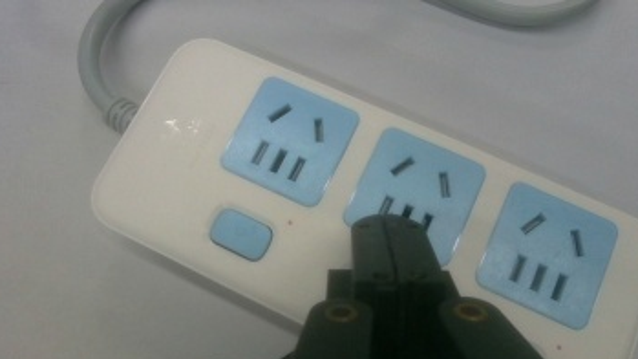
Question: how wide would u say the blue switch button is
Measure in cm. A rough figure will do. Leave out the unit.
Answer: 1

Question: Measure longest side of the blue switch button. Measure in cm. A rough figure will do. Leave out the unit.
Answer: 2

Question: What's the depth of the power strip in this frame? Measure in cm. A rough figure will do. Leave out the unit.
Answer: 12

Question: Please give distance of the blue switch button at (240, 233) from the power strip at (258, 160). Measure in cm. A rough figure will do. Leave out the unit.
Answer: 2

